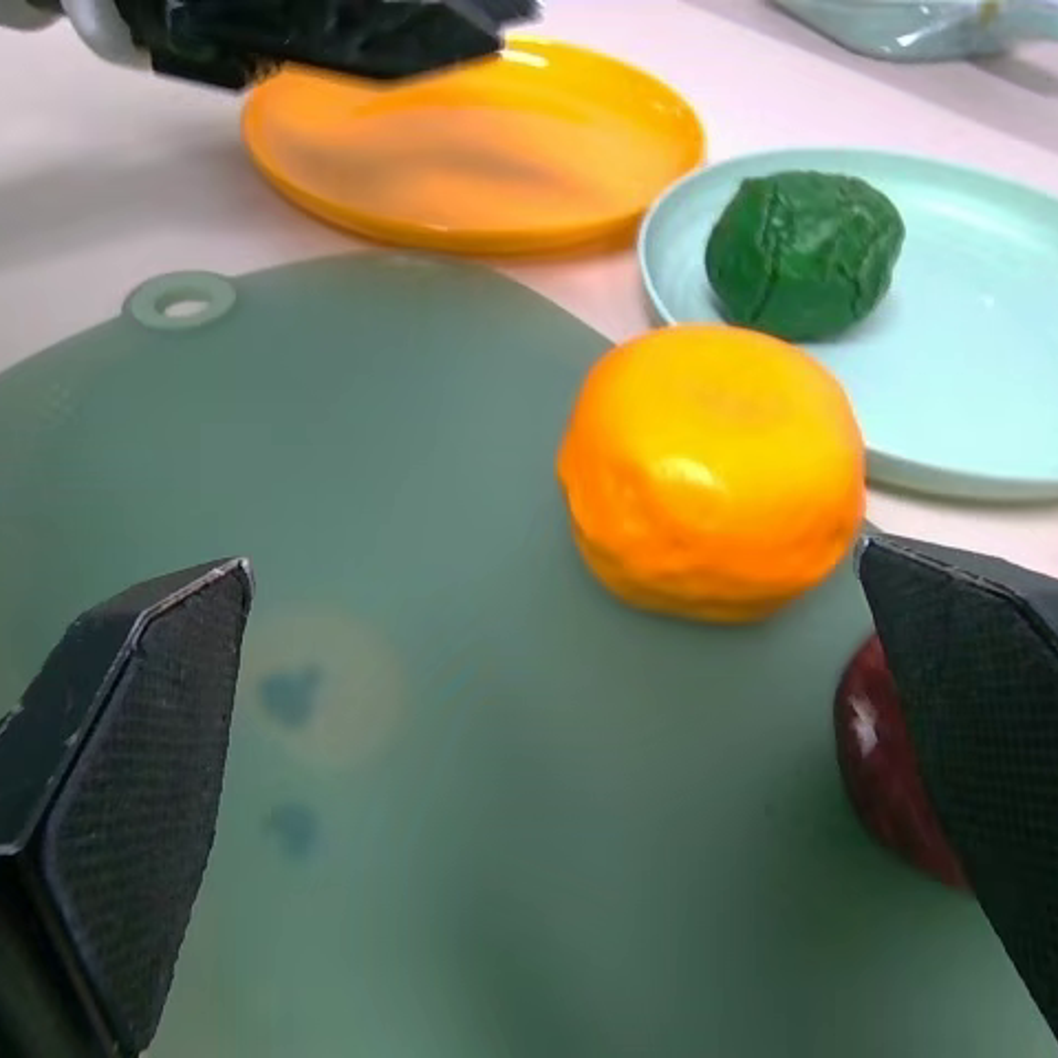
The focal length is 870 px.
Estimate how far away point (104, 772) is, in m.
0.06
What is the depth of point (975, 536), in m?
0.24
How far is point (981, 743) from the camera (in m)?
0.08
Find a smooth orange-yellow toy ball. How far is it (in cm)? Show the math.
Pixel: (710, 463)
Edge pixels: (558, 460), (863, 486)
Apparent span = √((863 - 558)² + (486 - 460)²) = 306 px
Real span ≈ 6.8 cm
Depth = focal length × real span / apparent span = 870 × 6.8 / 306 = 19.3 cm
